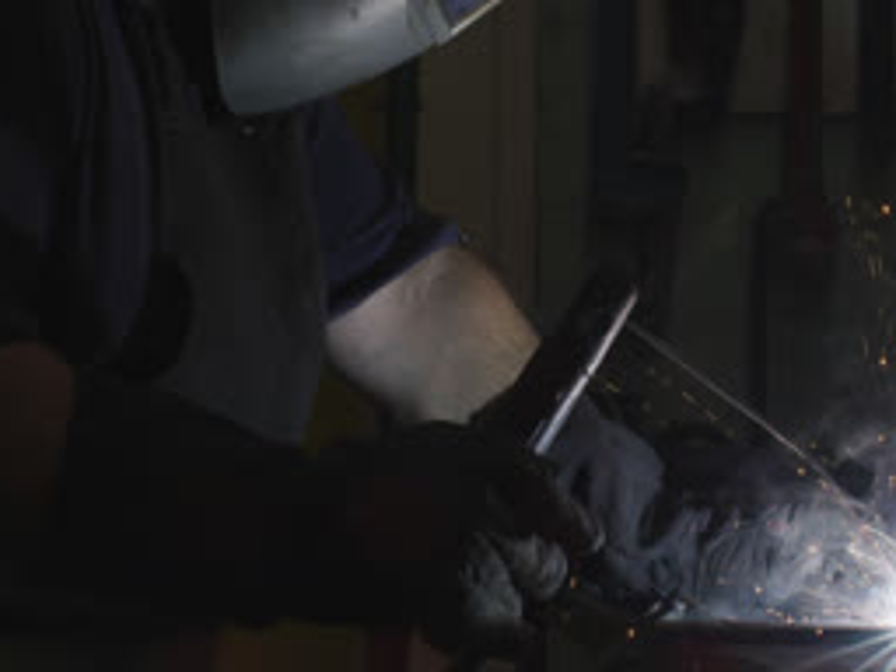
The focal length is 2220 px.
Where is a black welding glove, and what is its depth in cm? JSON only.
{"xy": [306, 519], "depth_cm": 116.4}
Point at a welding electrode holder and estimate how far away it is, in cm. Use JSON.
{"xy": [558, 386], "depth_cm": 137.2}
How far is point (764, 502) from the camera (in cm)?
155.1
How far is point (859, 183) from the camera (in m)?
1.945
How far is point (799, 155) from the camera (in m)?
1.916
